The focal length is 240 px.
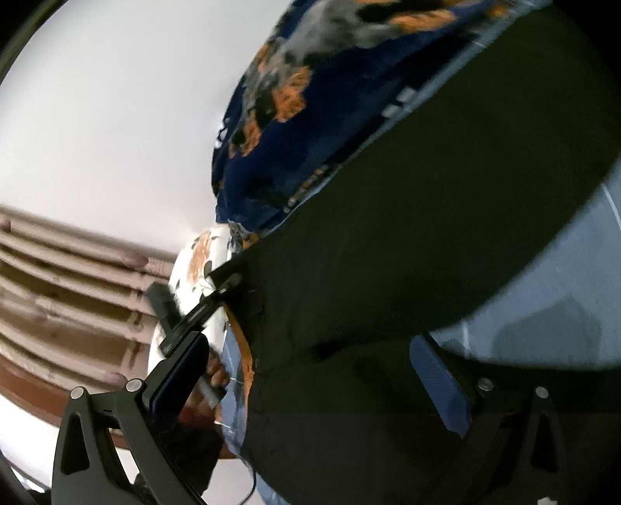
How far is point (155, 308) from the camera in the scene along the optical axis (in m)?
0.304

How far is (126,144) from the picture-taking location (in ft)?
1.346

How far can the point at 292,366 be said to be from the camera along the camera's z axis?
0.823 feet

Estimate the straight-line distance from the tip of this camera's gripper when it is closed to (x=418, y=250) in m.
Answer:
0.093

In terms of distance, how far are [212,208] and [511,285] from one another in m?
0.745

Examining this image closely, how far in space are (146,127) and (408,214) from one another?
0.571 metres

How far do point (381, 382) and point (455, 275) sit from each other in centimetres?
8.9

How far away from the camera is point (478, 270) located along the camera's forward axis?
0.119 meters

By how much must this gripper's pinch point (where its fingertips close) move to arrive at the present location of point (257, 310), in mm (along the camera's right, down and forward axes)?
(-84, 39, 235)

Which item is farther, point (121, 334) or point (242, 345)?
point (121, 334)

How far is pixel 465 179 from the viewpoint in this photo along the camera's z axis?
134 mm

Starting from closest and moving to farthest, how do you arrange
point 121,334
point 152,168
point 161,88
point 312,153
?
point 312,153 → point 161,88 → point 152,168 → point 121,334

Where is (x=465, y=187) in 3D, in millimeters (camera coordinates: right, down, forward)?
(108, -52, 133)

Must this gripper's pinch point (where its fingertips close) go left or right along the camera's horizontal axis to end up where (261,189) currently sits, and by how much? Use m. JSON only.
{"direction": "left", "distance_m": 0.074}

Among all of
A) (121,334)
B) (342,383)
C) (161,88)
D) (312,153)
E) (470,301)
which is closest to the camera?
(470,301)

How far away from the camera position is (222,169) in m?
0.446

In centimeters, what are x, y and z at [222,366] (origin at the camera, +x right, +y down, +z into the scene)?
(-14.6, 17.4, 35.2)

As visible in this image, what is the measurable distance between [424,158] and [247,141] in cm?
25.5

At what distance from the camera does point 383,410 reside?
0.136 metres

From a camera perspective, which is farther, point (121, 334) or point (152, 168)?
point (121, 334)

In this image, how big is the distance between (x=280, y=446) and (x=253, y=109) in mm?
448

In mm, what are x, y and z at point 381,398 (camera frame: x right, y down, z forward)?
(51, 95, 141)

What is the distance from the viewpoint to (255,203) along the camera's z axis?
373mm

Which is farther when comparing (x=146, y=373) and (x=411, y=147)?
(x=146, y=373)

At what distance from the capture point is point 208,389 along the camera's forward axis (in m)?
0.314

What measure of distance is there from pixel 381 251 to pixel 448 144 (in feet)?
0.347

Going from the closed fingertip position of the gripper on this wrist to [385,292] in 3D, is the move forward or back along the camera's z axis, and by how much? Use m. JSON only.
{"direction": "forward", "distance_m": 0.039}
